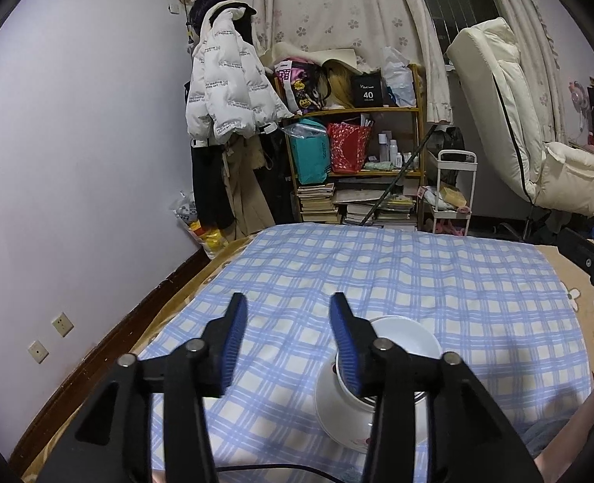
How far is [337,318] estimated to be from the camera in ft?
0.337

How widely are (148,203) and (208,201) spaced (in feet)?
1.079

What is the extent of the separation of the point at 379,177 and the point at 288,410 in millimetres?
1129

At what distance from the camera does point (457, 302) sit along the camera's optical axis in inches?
14.42

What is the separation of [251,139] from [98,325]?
4.053 ft

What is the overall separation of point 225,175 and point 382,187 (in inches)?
32.08

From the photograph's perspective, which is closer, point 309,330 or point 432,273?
point 309,330

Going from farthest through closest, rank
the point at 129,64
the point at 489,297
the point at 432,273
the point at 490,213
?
the point at 490,213
the point at 129,64
the point at 432,273
the point at 489,297

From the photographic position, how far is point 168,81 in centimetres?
99.0

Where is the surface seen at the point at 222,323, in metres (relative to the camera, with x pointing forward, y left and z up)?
(0.091, 0.030, -0.034)

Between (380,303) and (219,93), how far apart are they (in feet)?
2.923

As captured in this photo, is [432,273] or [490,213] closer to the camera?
[432,273]

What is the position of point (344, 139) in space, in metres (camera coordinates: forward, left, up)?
(1.067, -0.233, 0.492)

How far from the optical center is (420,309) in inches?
14.94

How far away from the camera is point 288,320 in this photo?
40.7cm

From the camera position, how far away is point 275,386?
304 mm

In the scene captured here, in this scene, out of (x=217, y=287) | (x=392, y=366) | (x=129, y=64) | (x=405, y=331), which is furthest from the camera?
(x=129, y=64)

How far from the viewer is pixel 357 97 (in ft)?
3.190

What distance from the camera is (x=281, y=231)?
734mm

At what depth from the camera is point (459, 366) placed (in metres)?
0.061

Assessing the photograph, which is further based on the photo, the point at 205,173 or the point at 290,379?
the point at 205,173

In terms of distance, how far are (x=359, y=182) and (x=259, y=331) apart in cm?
101.3

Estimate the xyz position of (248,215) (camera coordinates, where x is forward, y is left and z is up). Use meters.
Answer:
(1.302, 0.267, 0.143)
